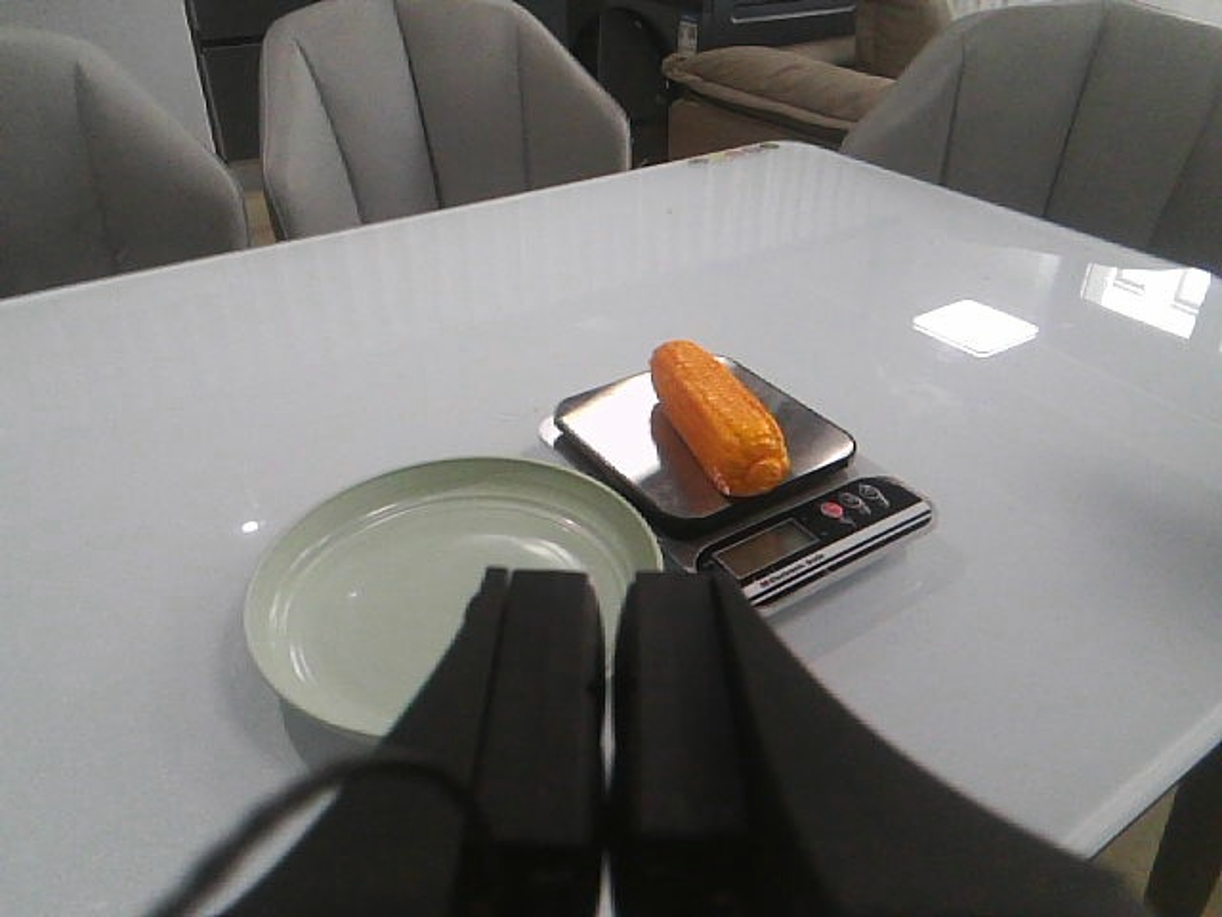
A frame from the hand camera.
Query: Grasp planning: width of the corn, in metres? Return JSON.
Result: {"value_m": 0.044}
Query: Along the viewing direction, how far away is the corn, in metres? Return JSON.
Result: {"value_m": 0.479}
